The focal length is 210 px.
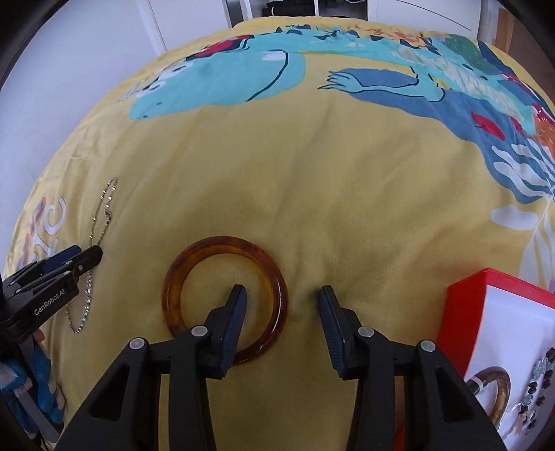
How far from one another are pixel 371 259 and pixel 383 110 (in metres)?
0.155

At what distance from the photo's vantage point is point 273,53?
0.281 meters

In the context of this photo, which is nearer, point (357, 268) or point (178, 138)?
point (357, 268)

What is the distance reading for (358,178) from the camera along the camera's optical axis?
0.433 feet

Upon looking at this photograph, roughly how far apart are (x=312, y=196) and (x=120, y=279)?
0.151m

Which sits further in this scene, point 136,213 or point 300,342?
point 136,213

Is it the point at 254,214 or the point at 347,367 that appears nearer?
the point at 347,367

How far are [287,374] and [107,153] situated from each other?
1.090 feet

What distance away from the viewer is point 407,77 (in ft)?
0.668

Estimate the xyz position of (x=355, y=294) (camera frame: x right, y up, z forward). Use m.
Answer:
(0.038, -0.030, 0.103)

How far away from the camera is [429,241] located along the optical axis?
10.5 cm

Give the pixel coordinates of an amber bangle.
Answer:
(222, 243)

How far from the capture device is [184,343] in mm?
67

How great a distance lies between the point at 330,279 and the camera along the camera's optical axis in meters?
0.108

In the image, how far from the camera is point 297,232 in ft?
0.403

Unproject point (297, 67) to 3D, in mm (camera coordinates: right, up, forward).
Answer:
(22, 241, 234)

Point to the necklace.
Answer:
(104, 215)

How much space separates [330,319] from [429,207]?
97 mm

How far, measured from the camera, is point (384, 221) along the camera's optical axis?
116 millimetres
